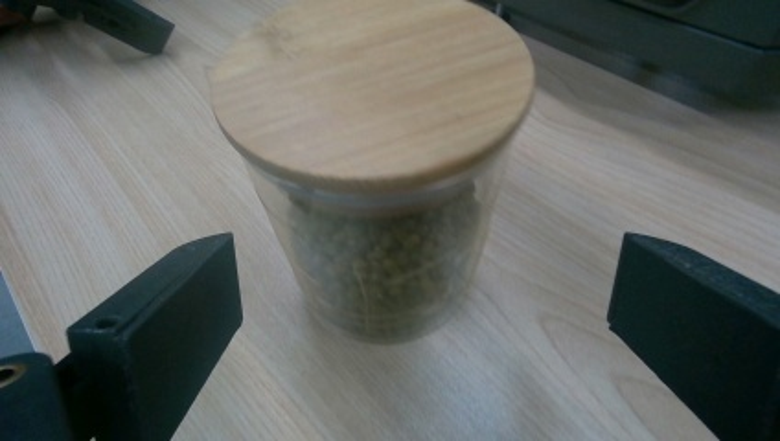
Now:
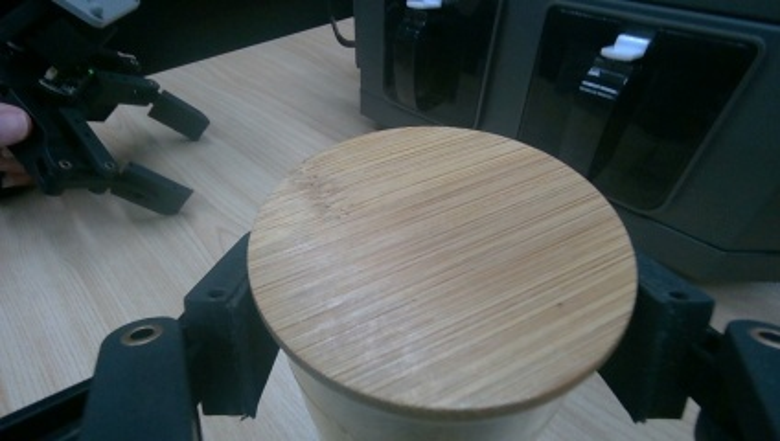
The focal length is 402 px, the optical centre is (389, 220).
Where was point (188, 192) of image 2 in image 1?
[169, 25]
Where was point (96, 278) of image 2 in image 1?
[81, 112]
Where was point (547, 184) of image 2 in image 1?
moved
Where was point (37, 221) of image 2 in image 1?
[15, 61]
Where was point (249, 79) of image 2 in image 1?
out of view
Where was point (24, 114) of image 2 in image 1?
out of view
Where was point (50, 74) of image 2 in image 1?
out of view
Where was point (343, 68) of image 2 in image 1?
out of view
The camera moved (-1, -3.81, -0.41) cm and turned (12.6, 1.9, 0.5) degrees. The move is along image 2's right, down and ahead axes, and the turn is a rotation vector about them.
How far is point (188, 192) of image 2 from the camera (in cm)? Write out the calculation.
Match in image 1: (169, 25)
Lens distortion: small
Without the rotation = (169, 25) rotated by (-12.6, -1.9, -0.5) degrees = (168, 125)
Parallax in y = 125 − 192 = -67 px
Pixels from centre = 125 − 220 = -95 px
Depth = (focal length × move down − pixels from centre × move ahead) / parallax = (402 × (-3.81) − (-95) × (-0.41)) / (-67) = (-1531.62 − 38.95) / (-67) = -1570.57 / (-67) = 23.4 cm
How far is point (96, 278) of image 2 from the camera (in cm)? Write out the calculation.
Match in image 1: (81, 112)
Lens distortion: small
Without the rotation = (81, 112) rotated by (-12.6, -1.9, -0.5) degrees = (70, 204)
Parallax in y = 204 − 278 = -74 px
Pixels from centre = 204 − 220 = -16 px
Depth = (focal length × move down − pixels from centre × move ahead) / parallax = (402 × (-3.81) − (-16) × (-0.41)) / (-74) = (-1531.62 − 6.56) / (-74) = -1538.18 / (-74) = 20.8 cm
